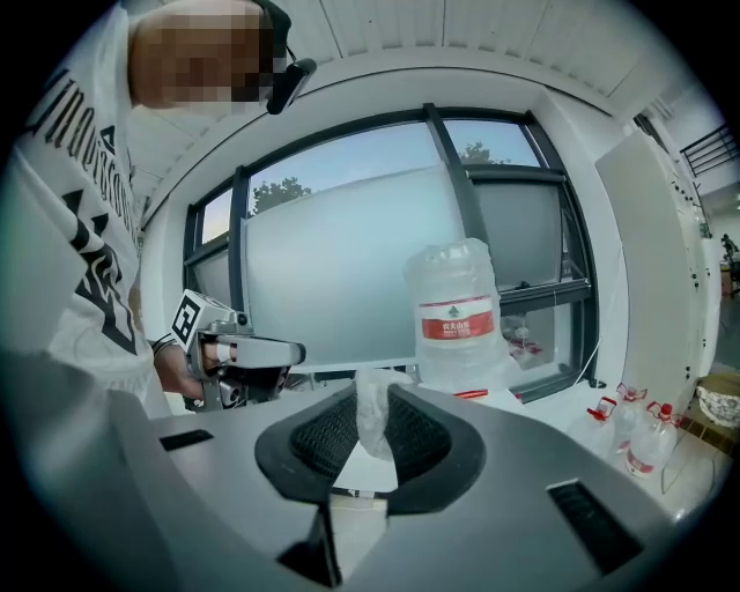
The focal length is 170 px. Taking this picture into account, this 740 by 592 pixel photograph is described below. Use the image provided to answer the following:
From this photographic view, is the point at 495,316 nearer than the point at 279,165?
Yes

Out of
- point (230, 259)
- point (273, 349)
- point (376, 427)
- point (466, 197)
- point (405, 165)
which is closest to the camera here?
point (376, 427)

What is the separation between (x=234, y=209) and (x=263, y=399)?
1.66m

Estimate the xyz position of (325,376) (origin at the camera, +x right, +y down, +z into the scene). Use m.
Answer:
(-0.346, 0.588, 1.245)

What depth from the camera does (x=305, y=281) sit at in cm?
115.1

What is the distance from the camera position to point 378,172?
3.478 ft

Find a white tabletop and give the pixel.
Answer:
(545, 399)

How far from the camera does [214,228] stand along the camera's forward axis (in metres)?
1.38

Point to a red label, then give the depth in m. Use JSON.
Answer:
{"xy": [464, 313], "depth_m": 0.410}

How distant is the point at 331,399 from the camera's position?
80 millimetres

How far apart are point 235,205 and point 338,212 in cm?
97.3

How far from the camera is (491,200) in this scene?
0.90 m

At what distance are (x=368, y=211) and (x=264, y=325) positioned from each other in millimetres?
1141

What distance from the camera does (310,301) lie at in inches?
45.25

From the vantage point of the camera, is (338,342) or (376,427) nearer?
(376,427)

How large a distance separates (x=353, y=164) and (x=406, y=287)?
974 millimetres

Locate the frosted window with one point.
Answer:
[335,278]

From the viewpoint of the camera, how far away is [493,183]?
2.914 ft

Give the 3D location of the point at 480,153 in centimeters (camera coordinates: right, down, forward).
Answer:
(82.3, -109.9, 96.6)

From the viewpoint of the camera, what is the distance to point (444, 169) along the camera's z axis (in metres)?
0.96
